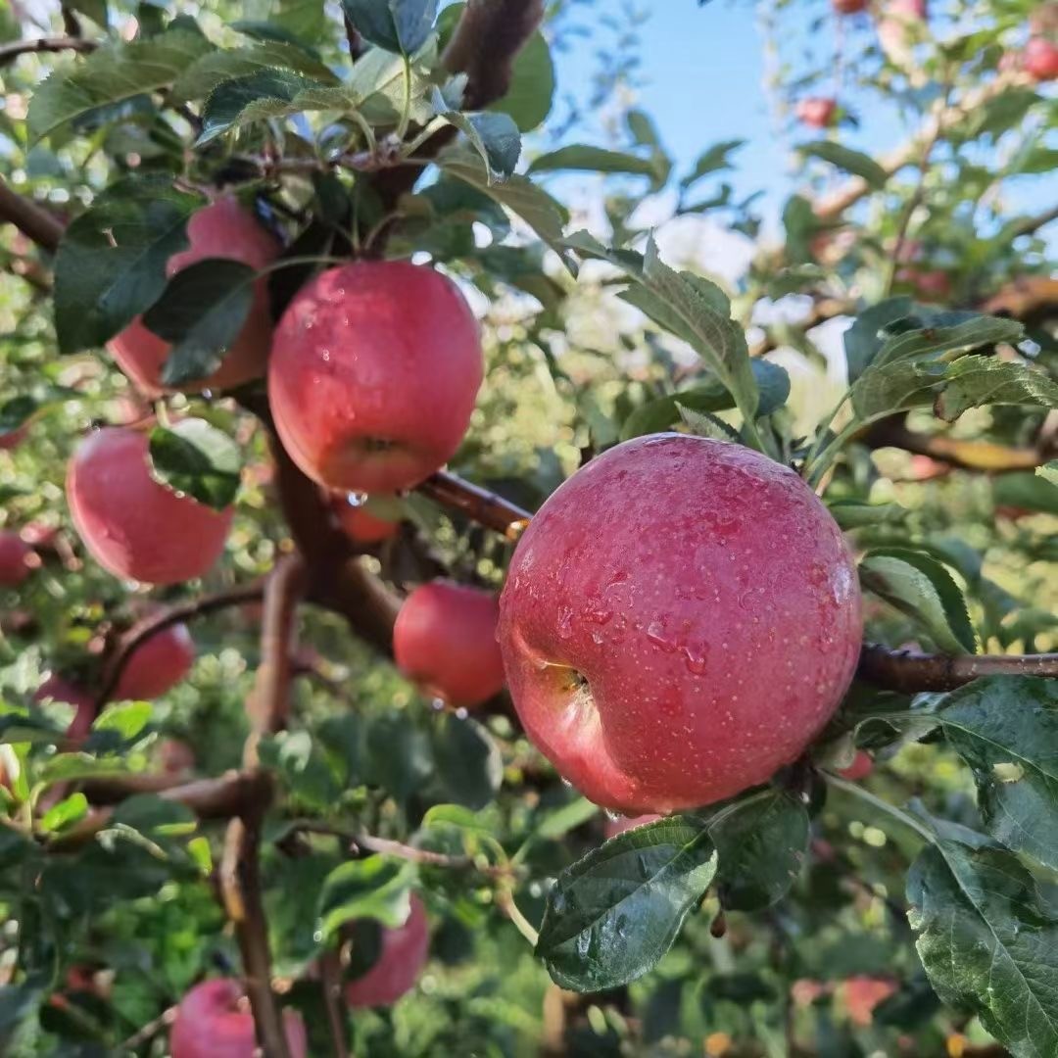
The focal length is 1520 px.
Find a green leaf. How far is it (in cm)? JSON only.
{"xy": [623, 904], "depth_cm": 31.9}
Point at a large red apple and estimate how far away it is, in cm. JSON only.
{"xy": [677, 624], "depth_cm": 31.3}
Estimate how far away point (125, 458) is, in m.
0.530
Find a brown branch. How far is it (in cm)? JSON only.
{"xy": [164, 623], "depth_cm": 69.6}
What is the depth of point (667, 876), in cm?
32.3
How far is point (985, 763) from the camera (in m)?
0.313
